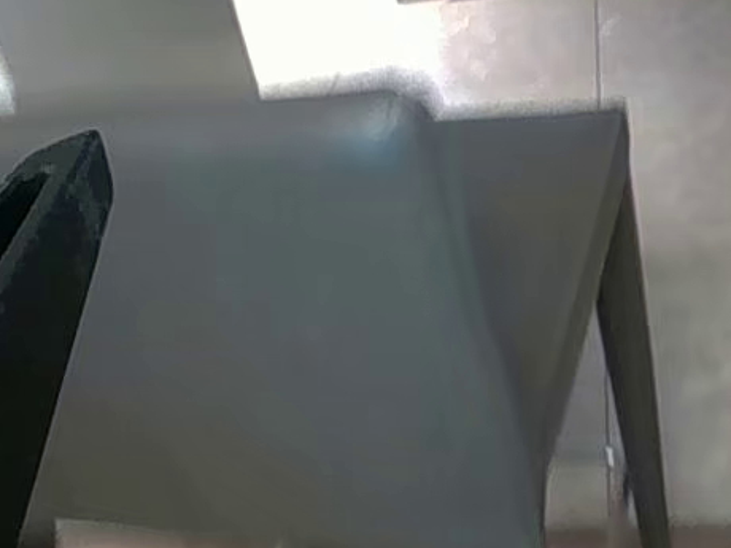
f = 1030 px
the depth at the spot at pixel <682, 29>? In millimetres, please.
2135 millimetres.
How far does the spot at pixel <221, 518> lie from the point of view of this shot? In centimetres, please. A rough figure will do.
55 centimetres.
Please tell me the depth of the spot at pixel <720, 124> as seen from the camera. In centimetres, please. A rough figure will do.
180 centimetres.
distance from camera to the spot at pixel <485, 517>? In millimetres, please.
488 millimetres.
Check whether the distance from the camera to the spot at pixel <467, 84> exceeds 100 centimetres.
Yes.
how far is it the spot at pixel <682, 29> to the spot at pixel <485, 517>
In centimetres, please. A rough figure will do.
187 centimetres.
